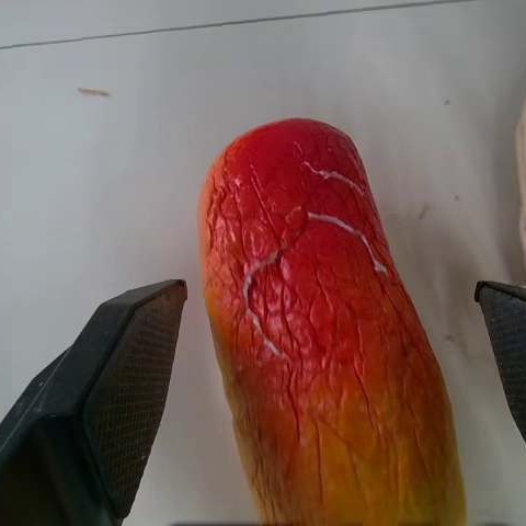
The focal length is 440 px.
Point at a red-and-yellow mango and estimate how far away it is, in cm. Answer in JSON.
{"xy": [315, 330], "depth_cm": 8.3}
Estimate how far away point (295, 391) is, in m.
0.080
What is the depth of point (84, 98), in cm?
15.0
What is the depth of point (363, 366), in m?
0.079
